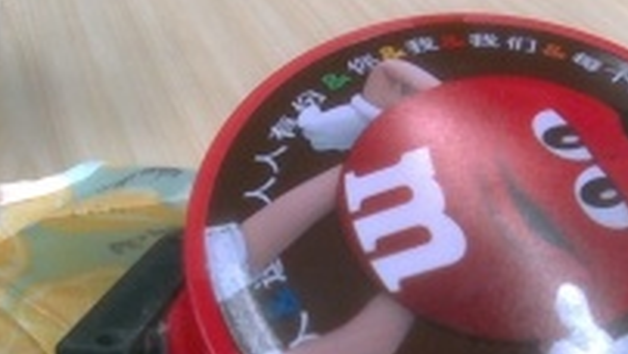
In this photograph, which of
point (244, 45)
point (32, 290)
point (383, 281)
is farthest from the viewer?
point (244, 45)

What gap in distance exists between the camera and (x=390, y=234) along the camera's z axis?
68mm

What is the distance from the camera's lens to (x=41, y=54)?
0.369 meters

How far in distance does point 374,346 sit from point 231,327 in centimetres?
1.3

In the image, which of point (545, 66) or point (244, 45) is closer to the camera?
point (545, 66)

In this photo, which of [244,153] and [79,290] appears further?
[79,290]

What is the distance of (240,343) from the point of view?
2.46 inches

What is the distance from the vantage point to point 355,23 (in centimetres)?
39.1

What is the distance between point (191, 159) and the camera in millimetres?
304

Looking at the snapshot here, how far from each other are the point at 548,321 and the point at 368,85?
0.036m

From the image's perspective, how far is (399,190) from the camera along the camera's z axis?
71 millimetres

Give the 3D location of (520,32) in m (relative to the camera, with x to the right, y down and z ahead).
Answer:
(0.027, -0.019, 0.086)

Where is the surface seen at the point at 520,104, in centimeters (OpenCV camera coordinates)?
(2.4, -0.9, 7.8)

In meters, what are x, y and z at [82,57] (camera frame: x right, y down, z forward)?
(-0.117, -0.061, 0.367)

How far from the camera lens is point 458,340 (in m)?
0.060

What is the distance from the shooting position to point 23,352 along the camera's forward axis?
208mm

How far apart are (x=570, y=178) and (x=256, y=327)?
3.7cm

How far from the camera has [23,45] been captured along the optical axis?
1.233 ft

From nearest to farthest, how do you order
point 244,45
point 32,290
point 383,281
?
1. point 383,281
2. point 32,290
3. point 244,45

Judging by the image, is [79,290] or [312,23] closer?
[79,290]
